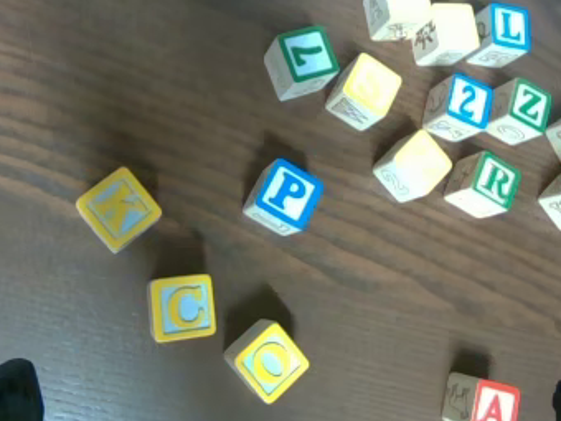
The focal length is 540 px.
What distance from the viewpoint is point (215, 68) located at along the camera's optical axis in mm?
317

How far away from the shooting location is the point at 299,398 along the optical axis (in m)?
0.304

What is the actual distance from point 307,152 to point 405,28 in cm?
10.3

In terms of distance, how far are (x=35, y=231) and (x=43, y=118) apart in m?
0.061

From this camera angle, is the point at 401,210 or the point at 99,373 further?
the point at 401,210

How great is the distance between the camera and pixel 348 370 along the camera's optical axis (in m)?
0.314

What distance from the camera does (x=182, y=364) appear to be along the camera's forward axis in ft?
0.946

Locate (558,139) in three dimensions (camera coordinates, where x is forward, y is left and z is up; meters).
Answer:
(0.374, -0.198, 0.051)

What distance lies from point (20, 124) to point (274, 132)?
0.454 ft

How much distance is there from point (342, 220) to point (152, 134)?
12.2 centimetres

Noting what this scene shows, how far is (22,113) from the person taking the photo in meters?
0.284

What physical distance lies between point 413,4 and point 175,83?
0.154 m

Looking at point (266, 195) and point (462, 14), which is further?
point (462, 14)

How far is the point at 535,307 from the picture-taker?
0.357 m

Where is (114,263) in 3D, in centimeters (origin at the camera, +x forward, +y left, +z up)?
(28.6, 8.7, -2.8)

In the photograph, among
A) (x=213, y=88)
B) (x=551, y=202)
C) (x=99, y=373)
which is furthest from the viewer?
(x=551, y=202)

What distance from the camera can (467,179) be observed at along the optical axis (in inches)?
12.95

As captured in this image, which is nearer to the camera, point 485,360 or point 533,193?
point 485,360

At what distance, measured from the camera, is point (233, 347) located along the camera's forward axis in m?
0.285

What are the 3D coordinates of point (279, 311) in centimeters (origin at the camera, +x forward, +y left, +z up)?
(30.7, 0.0, -5.7)

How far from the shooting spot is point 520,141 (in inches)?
14.17

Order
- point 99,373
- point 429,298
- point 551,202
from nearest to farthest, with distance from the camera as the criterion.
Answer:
point 99,373 < point 429,298 < point 551,202

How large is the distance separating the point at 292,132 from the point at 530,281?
0.191m
